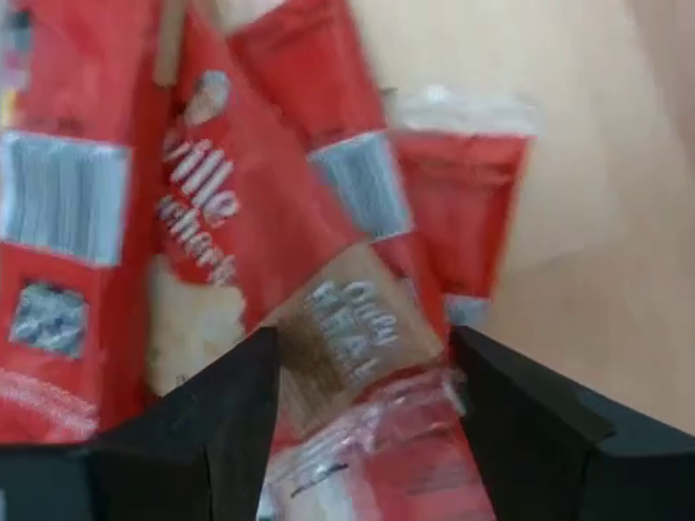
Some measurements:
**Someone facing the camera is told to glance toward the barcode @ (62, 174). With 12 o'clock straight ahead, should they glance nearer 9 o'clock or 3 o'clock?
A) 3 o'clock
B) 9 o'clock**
A

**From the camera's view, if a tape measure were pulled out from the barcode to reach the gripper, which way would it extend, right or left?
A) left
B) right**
B

